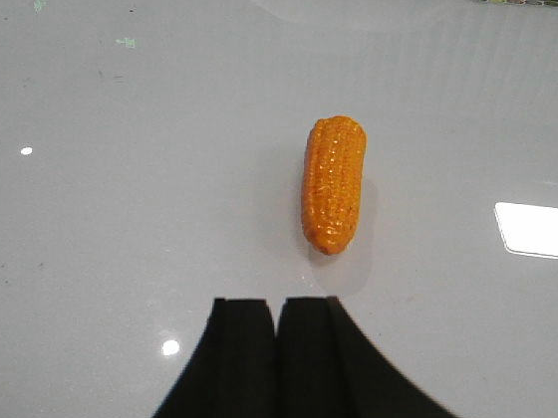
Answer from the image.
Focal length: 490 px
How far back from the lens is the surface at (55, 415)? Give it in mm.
Depth: 236 mm.
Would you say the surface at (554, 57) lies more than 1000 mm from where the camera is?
No
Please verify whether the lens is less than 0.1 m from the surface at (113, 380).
No
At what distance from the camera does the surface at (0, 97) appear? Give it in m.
That's 0.467 m.
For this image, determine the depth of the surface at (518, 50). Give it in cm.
Depth: 62.1 cm.
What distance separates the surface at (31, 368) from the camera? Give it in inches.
10.0 in or so.
